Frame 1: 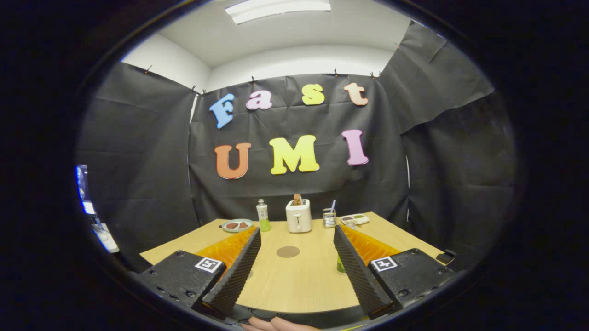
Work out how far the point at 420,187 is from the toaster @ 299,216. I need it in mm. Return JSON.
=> {"estimate_mm": 908}
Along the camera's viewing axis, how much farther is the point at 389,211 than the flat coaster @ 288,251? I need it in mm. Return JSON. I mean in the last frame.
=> {"estimate_mm": 428}
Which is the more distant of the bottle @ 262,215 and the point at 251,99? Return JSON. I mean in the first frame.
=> {"estimate": "point at 251,99"}
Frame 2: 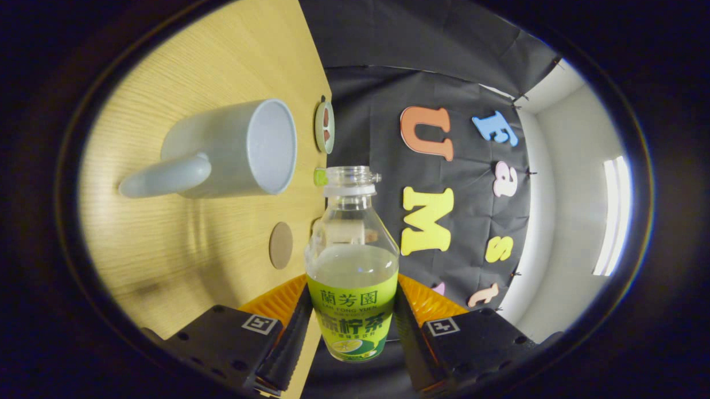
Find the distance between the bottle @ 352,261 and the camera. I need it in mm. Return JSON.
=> {"estimate_mm": 97}
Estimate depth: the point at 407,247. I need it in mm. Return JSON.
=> {"estimate_mm": 848}
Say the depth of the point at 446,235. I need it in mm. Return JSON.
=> {"estimate_mm": 860}
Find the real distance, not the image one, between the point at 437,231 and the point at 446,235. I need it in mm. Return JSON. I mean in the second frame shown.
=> {"estimate_mm": 64}
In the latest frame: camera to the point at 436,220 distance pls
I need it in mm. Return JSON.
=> {"estimate_mm": 850}
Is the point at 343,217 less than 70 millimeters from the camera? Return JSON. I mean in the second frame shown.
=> {"estimate": false}
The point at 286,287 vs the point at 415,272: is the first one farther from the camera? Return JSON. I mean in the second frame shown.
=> {"estimate": false}
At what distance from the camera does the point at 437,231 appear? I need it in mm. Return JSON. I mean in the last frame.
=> {"estimate_mm": 854}
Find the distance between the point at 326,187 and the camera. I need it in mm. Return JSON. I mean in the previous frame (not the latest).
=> {"estimate_mm": 1007}
